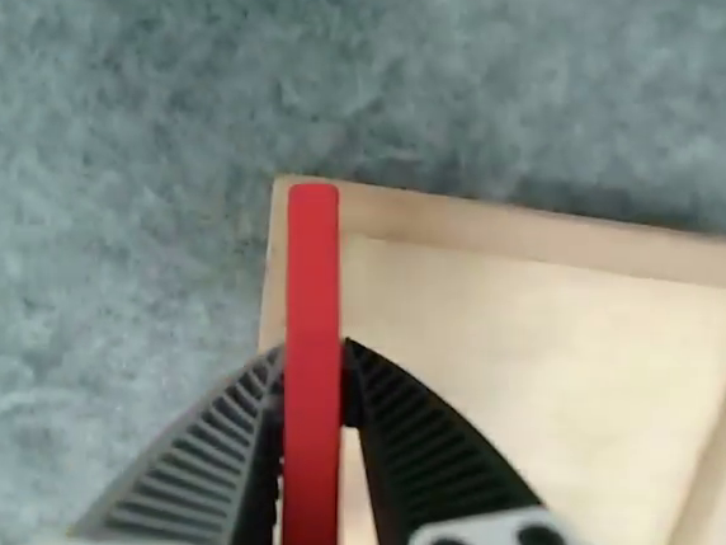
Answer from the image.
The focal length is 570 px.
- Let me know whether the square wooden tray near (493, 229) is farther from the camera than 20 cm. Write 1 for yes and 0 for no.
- 0
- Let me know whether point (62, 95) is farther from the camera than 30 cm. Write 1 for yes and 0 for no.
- 0
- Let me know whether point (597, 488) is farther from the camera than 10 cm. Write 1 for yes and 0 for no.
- 1
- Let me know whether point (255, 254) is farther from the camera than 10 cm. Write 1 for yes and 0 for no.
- 1
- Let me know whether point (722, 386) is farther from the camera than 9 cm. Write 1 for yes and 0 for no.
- 1
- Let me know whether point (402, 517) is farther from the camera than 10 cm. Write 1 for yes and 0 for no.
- 0
